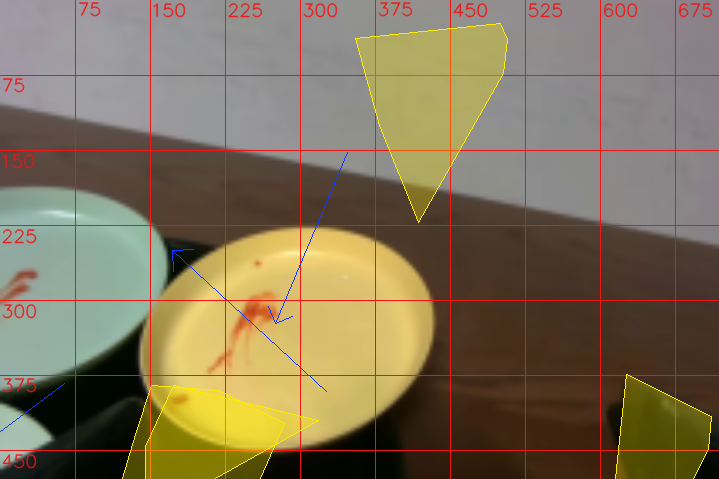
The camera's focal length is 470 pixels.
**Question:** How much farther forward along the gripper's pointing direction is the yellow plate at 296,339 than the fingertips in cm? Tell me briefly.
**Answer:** Approximately 19.0 cm.

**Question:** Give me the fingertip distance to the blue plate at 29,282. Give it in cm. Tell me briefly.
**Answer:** roughly 32.3 cm

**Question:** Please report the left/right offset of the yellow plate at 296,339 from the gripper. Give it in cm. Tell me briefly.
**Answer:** About 5.0 cm to the left, I think.

